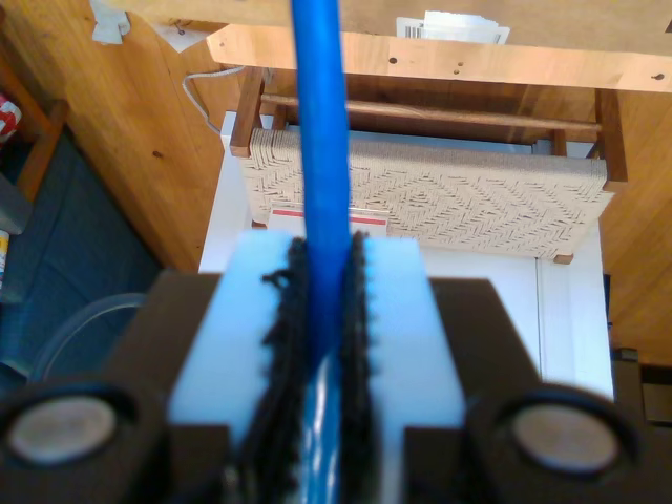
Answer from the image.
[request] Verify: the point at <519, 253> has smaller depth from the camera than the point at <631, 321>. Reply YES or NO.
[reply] YES
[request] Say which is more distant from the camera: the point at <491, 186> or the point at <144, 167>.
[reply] the point at <144, 167>
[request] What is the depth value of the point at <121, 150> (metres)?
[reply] 2.14 m
